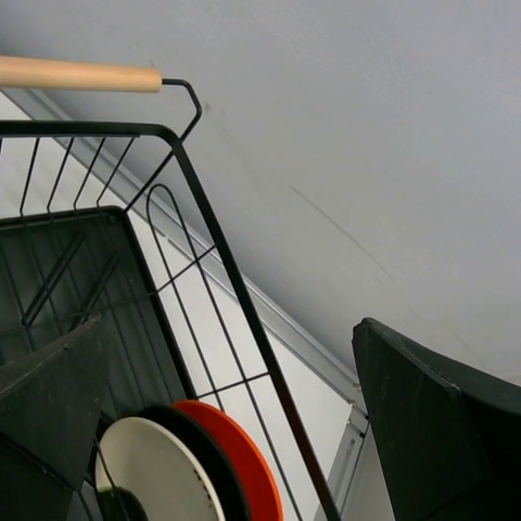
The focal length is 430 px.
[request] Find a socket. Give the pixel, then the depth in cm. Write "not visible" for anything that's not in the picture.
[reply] not visible
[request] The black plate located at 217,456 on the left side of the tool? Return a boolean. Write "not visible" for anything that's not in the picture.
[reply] True
